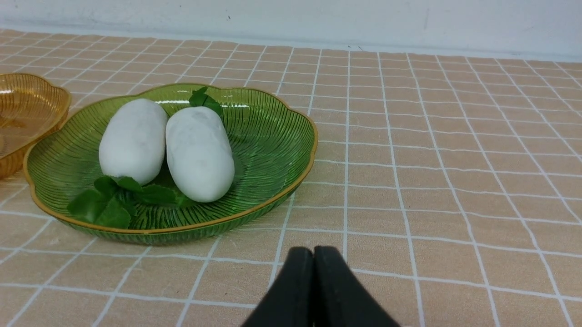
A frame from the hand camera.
How far is it from the green plate near (271, 131) over to the amber plate near (35, 102)? Answer: 26.6 centimetres.
Width of the radish near (198, 151) please. Answer: 5.2 centimetres.
